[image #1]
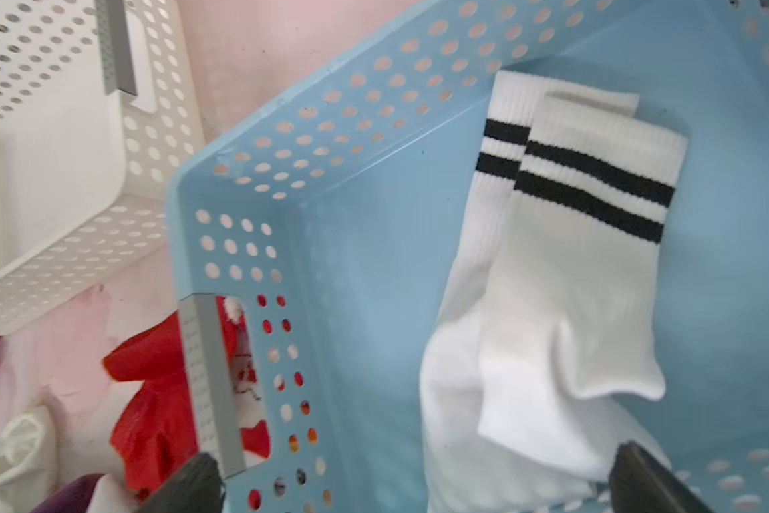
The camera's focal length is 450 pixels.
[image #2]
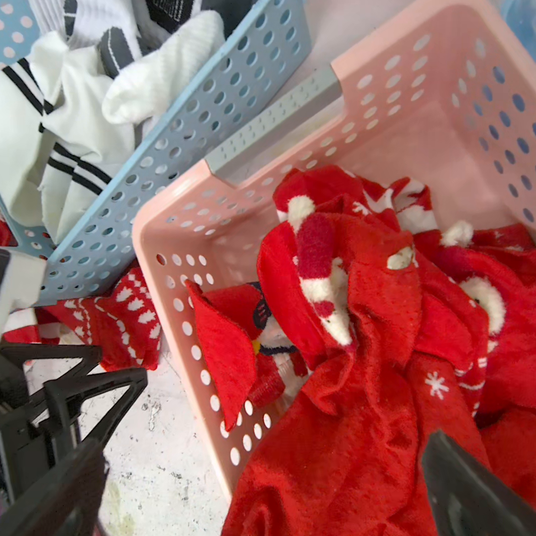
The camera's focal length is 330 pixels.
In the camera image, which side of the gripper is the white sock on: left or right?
Left.

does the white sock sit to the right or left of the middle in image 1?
Right.

